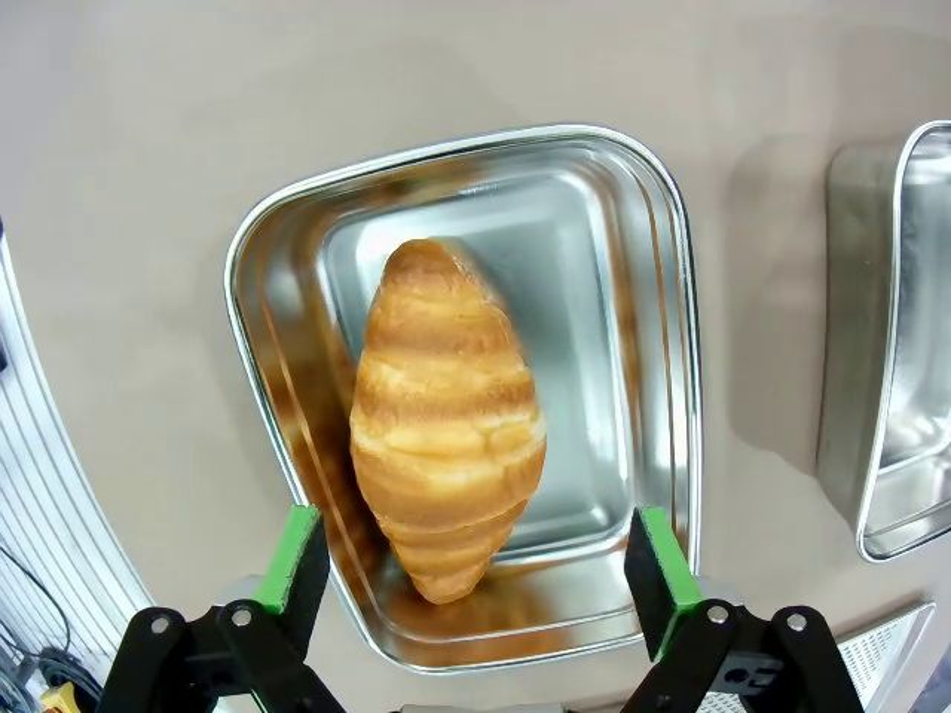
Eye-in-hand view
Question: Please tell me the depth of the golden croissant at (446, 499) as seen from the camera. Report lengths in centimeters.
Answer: 17.1 centimeters

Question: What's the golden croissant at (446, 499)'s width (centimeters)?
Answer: 6.5 centimeters

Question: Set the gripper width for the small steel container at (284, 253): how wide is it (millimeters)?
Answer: 129 millimeters

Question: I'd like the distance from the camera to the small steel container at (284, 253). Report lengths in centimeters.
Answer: 16.5 centimeters

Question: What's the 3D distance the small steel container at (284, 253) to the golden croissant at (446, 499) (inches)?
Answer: 3.8 inches

